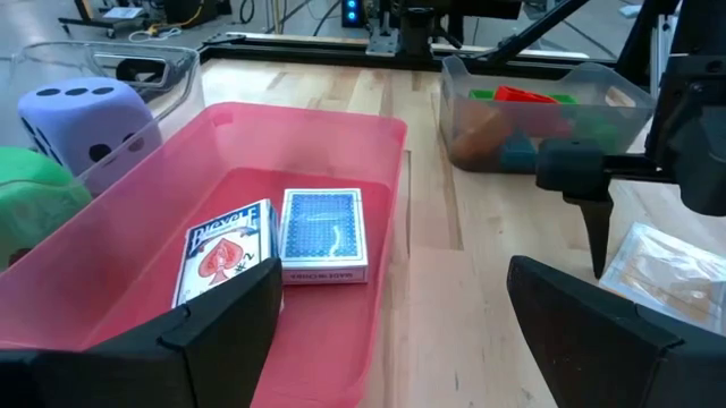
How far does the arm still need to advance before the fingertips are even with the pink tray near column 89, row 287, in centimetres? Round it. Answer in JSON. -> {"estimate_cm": 10}
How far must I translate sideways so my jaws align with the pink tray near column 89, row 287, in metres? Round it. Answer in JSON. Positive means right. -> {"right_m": -0.18}
